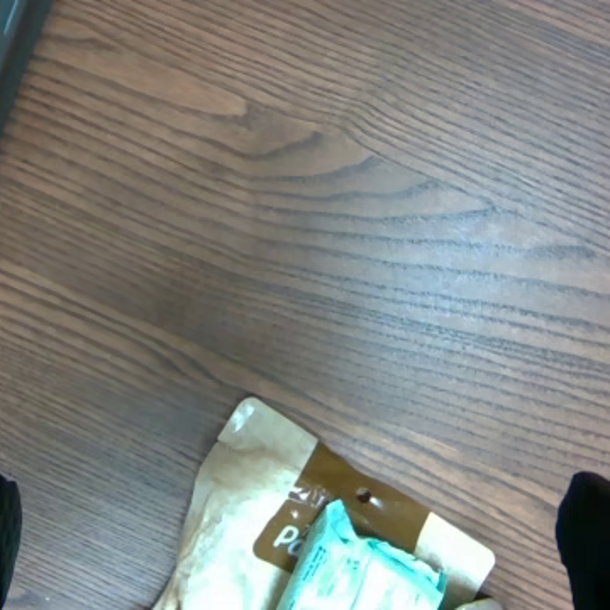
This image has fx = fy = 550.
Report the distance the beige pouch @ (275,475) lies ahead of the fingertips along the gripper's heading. Roughly 133 millimetres
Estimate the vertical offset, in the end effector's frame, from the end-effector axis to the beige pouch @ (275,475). 119 millimetres down
